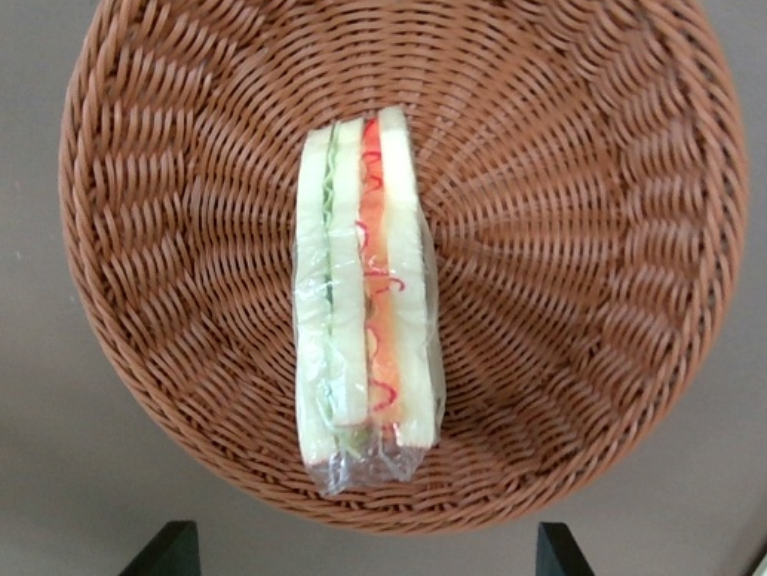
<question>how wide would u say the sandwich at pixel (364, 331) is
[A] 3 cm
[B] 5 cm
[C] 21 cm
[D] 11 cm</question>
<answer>[B]</answer>
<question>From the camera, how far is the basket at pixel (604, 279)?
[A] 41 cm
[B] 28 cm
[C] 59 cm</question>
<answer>[B]</answer>
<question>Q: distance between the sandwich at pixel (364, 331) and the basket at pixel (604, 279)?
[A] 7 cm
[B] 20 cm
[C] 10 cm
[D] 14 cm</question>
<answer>[D]</answer>
